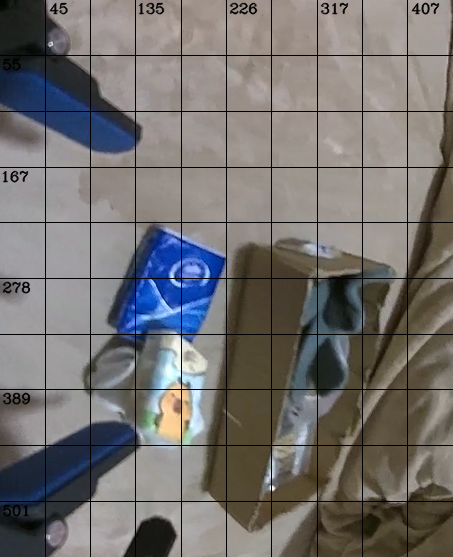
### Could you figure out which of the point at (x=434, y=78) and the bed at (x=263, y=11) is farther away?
The point at (x=434, y=78).

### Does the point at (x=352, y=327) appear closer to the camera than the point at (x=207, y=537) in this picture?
Yes.

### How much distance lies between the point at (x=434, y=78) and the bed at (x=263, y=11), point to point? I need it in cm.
30.8 centimeters.

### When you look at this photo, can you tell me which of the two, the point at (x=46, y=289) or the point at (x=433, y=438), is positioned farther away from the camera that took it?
The point at (x=433, y=438).

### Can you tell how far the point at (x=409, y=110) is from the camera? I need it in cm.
37.4 centimeters.

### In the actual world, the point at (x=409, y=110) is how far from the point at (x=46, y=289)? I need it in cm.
41.7 centimeters.

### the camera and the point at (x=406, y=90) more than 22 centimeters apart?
Yes.

